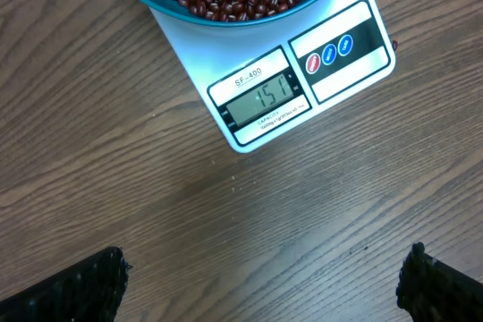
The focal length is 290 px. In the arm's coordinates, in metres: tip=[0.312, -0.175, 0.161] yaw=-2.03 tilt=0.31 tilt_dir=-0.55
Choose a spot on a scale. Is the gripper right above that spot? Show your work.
Scale: at (249, 98)
Going straight down, the gripper lands at: (262, 172)
Offset right in the image ≈ -0.011 m
Offset up in the image ≈ 0.064 m
Image right, in the arm's axes = (cos(yaw), sin(yaw)) = (cos(-2.03), sin(-2.03)) = (-0.443, -0.896)
Image up, in the arm's axes = (-sin(yaw), cos(yaw)) = (0.896, -0.443)
Move = offset right · image right + offset up · image up = -0.011 · (-0.443, -0.896) + 0.064 · (0.896, -0.443) = (0.062, -0.018) m
Target = tip + move = (0.312, -0.175) + (0.062, -0.018) = (0.374, -0.193) m
Length of the move = √(0.062² + (-0.018)²) = 0.065 m
Lined up (within 0.02 m)? 0.065 ≥ 0.02, so no
